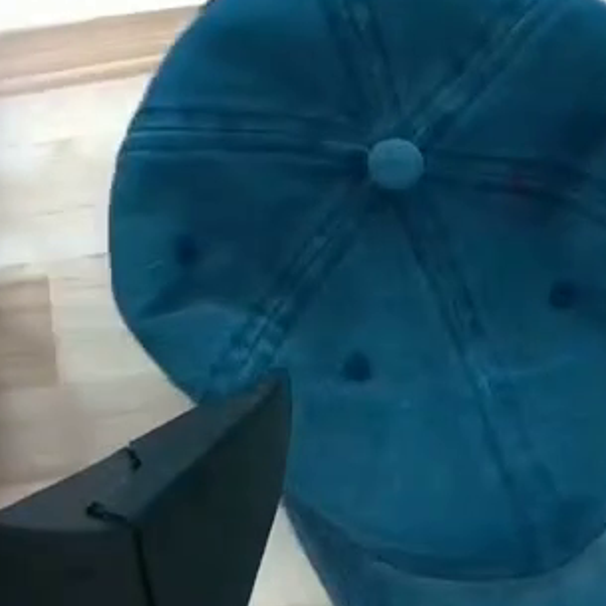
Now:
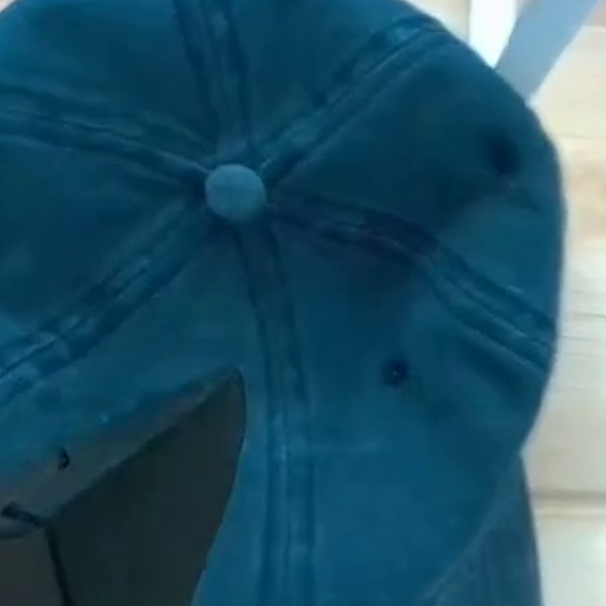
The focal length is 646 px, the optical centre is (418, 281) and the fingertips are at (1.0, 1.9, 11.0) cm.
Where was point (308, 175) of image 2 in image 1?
[459, 136]
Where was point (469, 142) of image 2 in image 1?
[604, 78]
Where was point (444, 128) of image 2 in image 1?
[580, 70]
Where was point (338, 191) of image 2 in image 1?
[486, 146]
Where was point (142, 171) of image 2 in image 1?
[310, 161]
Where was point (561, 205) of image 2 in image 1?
out of view
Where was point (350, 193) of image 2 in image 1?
[498, 145]
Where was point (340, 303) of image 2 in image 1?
[499, 245]
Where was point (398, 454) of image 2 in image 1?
[584, 365]
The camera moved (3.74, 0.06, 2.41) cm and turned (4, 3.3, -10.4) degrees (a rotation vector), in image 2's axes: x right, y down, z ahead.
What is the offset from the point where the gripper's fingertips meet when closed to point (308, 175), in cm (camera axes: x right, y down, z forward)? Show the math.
Same point in image 1: (459, 136)
Lens distortion: small
Corrected for the turn = (459, 136) rotated by (-4, -3.3, 10.4) degrees = (443, 189)
Parallax in x = 443 - 308 = 135 px
Pixels from centre = 443 - 418 = 25 px
Depth = (focal length * move right - pixels from centre * move ahead) / parallax = (646 * 3.74 - 25 * 2.41) / 135 = (2416.04 - 60.25) / 135 = 2355.79 / 135 = 17.5 cm
Right of the camera = (x - centre x) * depth / focal length = (308 - 418) * 17.5 / 646 = -3.0 cm
Down from the camera = (y - centre y) * depth / focal length = (175 - 281) * 17.5 / 646 = -2.9 cm
From the fingertips = (right, down, depth) - fingertips = (-3.0, -2.9, 17.5) - (1.0, 1.9, 11.0) = (-4.0, -4.8, 6.5) cm
Between the fingers? no
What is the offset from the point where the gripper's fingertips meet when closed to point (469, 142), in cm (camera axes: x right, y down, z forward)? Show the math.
Same point in image 1: (604, 78)
Lens distortion: small
Corrected for the turn = (604, 78) rotated by (-4, -3.3, 10.4) degrees = (590, 161)
Parallax in x = 590 - 469 = 121 px
Pixels from centre = 590 - 418 = 172 px
Depth = (focal length * move right - pixels from centre * move ahead) / parallax = (646 * 3.74 - 172 * 2.41) / 121 = (2416.04 - 414.52) / 121 = 2001.52 / 121 = 16.5 cm
Right of the camera = (x - centre x) * depth / focal length = (469 - 418) * 16.5 / 646 = 1.3 cm
Down from the camera = (y - centre y) * depth / focal length = (142 - 281) * 16.5 / 646 = -3.6 cm
From the fingertips = (right, down, depth) - fingertips = (1.3, -3.6, 16.5) - (1.0, 1.9, 11.0) = (0.3, -5.5, 5.5) cm
Between the fingers? no
